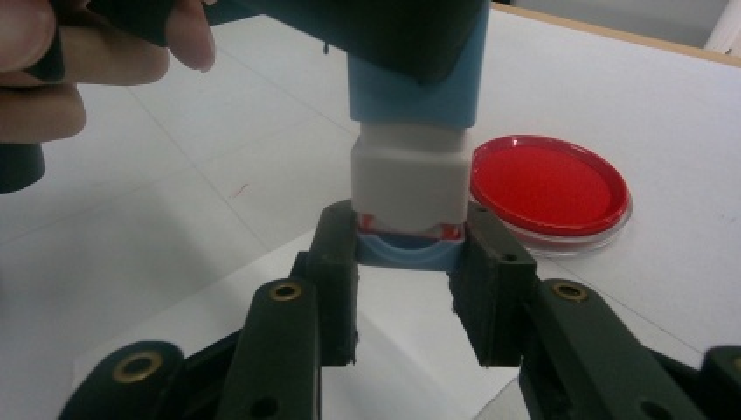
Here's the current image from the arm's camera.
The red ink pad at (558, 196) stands 16 millimeters high.
